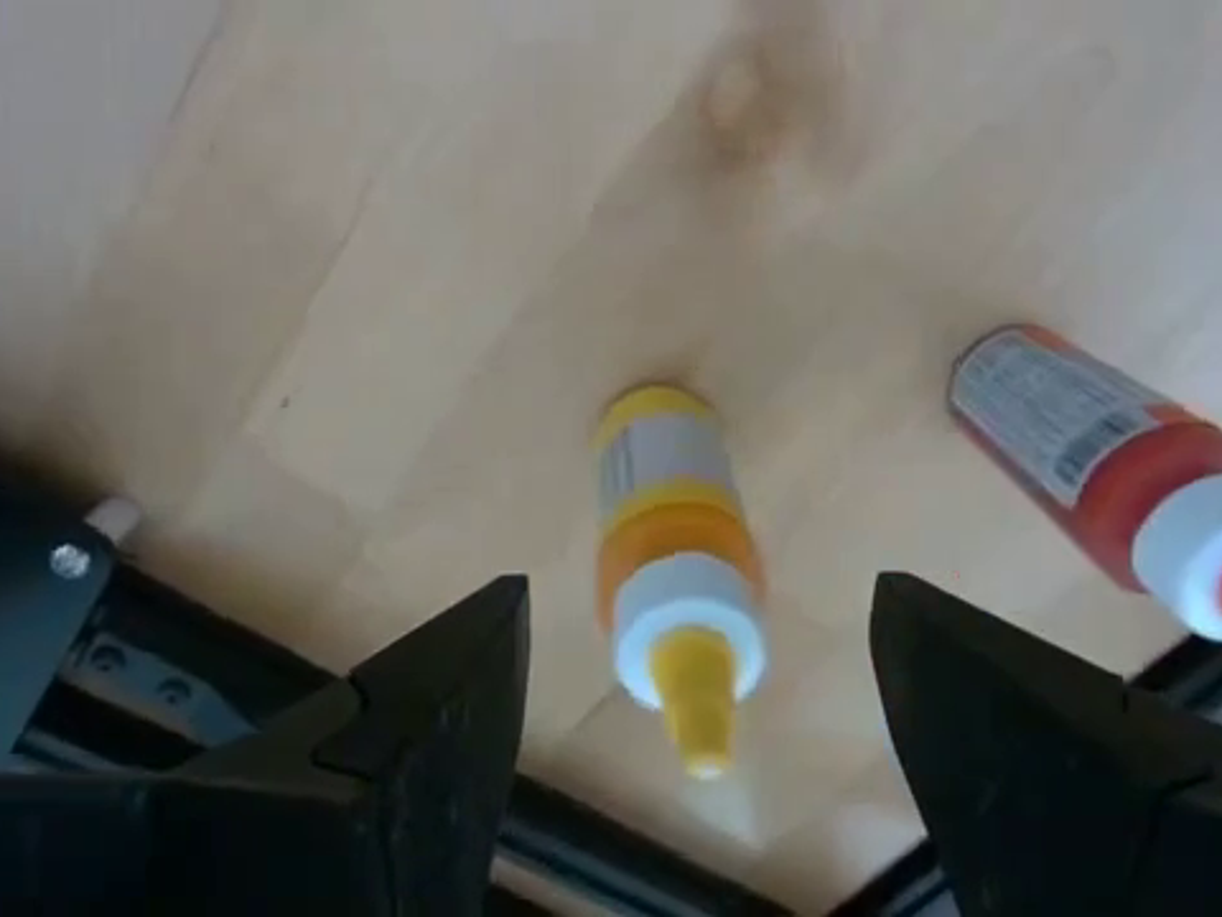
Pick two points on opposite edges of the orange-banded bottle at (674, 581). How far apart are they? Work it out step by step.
Real span ≈ 3.1 cm
Endpoints: (599, 583), (761, 580)
Span in pixels = sqrt((761 - 599)^2 + (583 - 580)^2) = 162 px
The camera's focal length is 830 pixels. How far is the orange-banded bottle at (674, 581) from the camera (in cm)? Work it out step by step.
Depth = focal length * real span / span in pixels = 830 * 3.1 / 162 = 15.9 cm
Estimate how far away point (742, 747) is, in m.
0.285
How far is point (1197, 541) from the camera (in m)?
0.141
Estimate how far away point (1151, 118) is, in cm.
19.6
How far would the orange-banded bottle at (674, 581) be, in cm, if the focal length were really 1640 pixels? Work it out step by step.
Depth = focal length * real span / span in pixels = 1640 * 3.1 / 162 = 31.4 cm
